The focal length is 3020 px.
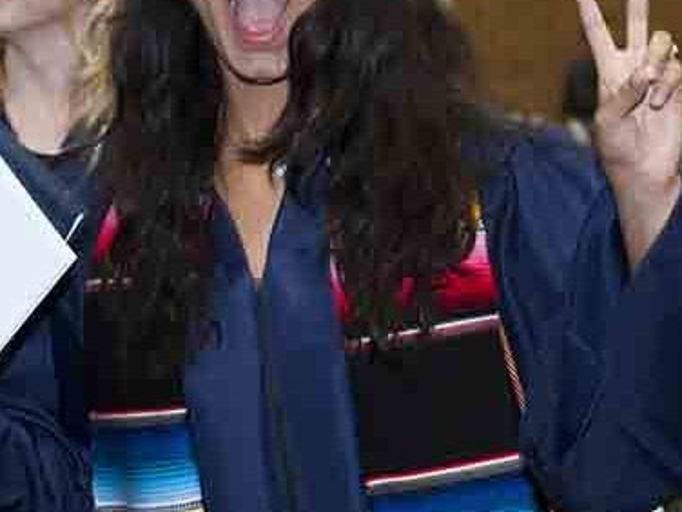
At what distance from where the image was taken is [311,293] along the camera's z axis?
2482 millimetres

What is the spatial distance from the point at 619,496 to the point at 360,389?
0.75 feet

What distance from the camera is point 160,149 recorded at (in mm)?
2623

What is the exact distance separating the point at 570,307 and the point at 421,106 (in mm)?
219

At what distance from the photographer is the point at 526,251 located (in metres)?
2.50

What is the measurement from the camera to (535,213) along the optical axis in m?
2.51

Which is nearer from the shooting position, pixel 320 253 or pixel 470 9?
pixel 320 253

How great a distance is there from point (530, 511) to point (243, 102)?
1.46 feet

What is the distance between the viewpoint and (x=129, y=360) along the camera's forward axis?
99.2 inches

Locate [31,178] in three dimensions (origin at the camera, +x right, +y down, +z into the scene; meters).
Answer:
(-0.26, -0.07, 2.56)

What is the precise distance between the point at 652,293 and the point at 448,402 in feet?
0.72

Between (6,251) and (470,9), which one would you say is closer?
(6,251)

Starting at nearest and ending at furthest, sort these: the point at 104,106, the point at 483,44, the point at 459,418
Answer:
1. the point at 459,418
2. the point at 104,106
3. the point at 483,44

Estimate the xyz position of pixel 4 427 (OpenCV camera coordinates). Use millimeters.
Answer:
(-298, 152, 2677)

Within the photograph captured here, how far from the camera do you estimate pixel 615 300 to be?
7.93ft

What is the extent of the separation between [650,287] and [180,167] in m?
0.47

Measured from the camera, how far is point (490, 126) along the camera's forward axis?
8.43 ft

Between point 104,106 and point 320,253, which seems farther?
point 104,106

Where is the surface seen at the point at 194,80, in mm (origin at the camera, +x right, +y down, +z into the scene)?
(-129, -154, 2663)

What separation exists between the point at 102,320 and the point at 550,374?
38cm

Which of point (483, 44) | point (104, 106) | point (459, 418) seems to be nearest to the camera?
point (459, 418)

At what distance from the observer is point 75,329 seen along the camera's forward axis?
2644 mm

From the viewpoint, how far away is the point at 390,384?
97.1 inches
